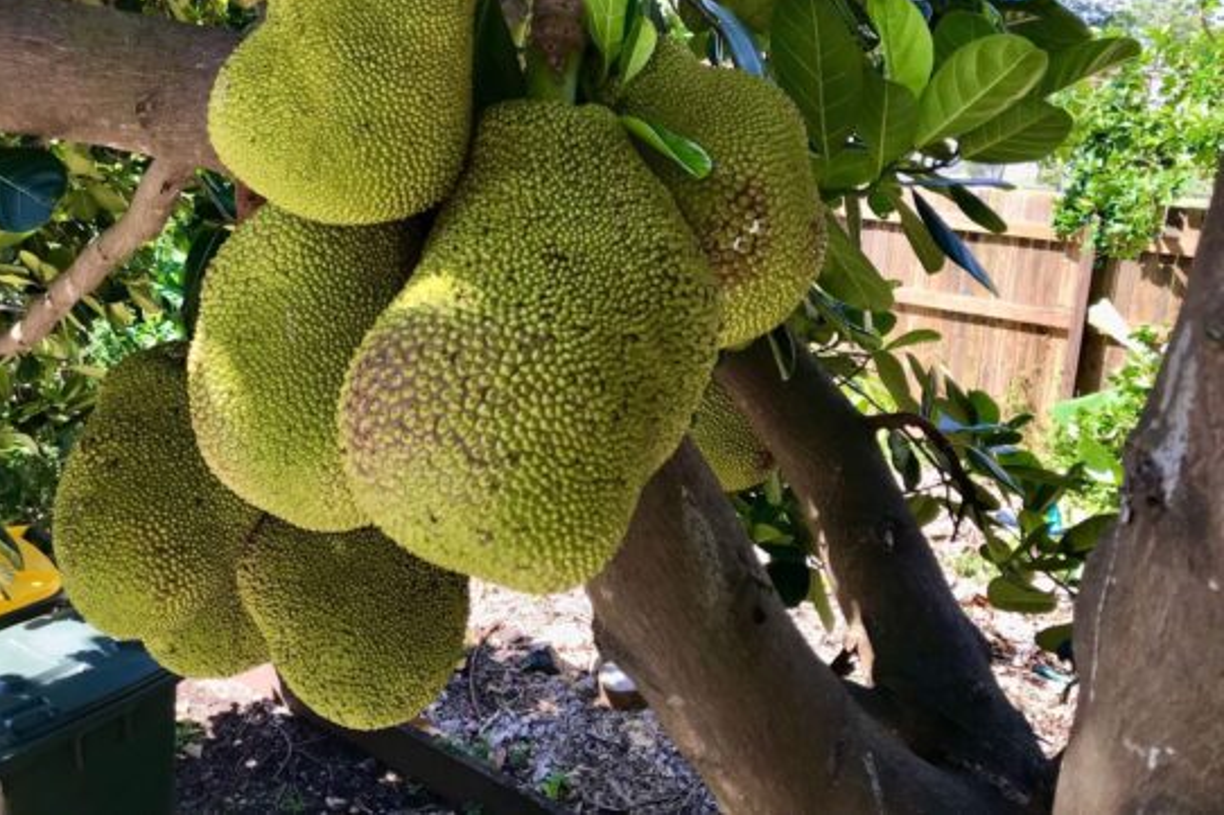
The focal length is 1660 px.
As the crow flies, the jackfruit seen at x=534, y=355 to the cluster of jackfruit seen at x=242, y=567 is 0.6 meters.
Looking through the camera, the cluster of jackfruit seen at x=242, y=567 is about 1.7 meters away.
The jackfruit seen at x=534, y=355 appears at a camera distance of 1.3 meters.
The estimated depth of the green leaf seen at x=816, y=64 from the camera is 1.5 meters.
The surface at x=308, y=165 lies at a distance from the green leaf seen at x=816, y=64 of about 0.5 meters.
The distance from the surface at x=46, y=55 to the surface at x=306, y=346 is 0.4 meters.
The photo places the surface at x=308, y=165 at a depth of 1.4 meters.
